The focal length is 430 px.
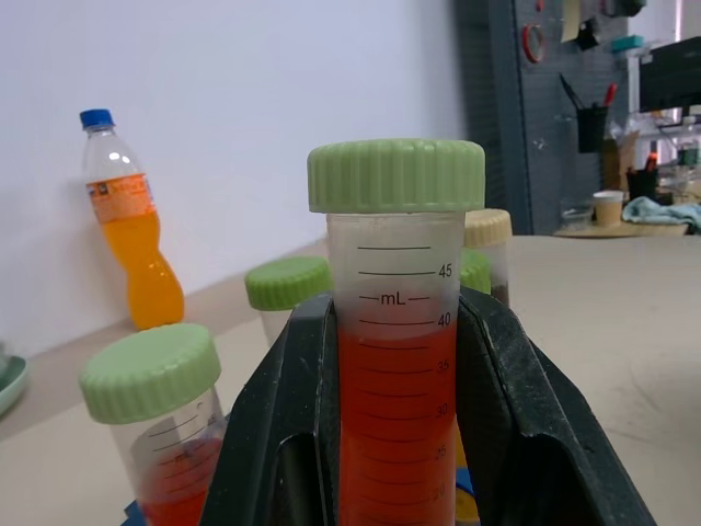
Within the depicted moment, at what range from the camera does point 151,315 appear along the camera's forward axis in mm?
488

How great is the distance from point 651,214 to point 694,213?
87 millimetres

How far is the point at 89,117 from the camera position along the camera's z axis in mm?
441

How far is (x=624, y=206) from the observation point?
1.12 m

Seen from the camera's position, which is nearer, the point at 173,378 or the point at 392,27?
the point at 173,378

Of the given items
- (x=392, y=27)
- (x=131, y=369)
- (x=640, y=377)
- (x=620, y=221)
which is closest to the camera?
(x=131, y=369)

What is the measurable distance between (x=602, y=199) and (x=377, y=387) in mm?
1191

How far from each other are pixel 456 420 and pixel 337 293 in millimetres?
37

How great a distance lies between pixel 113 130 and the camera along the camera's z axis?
0.46m

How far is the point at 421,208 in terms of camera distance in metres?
0.07

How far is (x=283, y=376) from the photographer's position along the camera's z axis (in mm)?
67

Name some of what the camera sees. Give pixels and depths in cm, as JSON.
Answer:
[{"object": "red test tube", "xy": [397, 373], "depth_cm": 7.9}]

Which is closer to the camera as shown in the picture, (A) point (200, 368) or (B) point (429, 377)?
(B) point (429, 377)

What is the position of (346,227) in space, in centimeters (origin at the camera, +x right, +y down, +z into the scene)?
(0.0, -0.7, 7.8)

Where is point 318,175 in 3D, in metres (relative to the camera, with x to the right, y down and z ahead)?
(-0.005, -0.015, 0.074)

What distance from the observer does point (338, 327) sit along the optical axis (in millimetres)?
85

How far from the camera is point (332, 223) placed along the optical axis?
0.263ft

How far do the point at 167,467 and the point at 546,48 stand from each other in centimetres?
118.0
